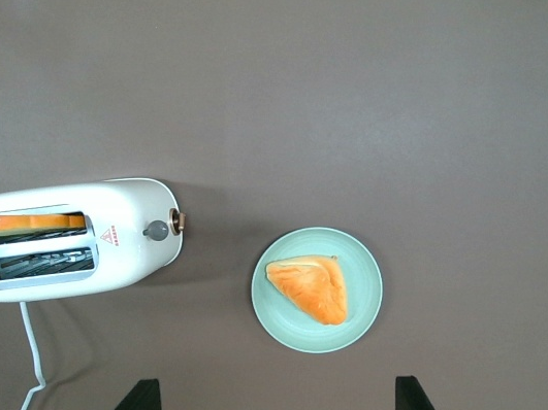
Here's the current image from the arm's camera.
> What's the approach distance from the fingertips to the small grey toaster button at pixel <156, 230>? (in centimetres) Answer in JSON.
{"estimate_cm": 31.1}
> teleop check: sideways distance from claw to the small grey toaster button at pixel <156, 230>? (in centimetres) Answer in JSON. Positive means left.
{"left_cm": 16.7}
